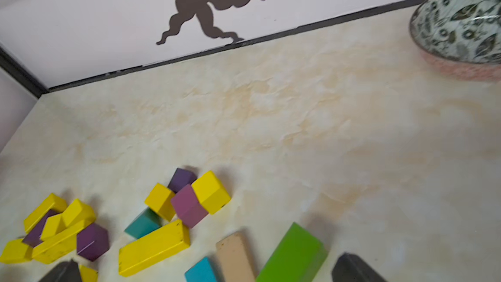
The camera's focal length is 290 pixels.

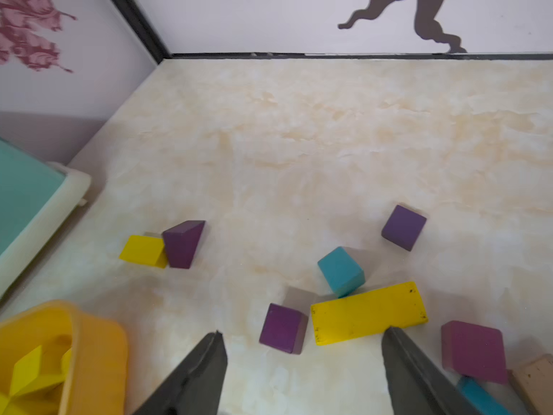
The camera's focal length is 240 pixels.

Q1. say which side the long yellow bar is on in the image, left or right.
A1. right

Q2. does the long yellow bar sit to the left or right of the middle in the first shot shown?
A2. left

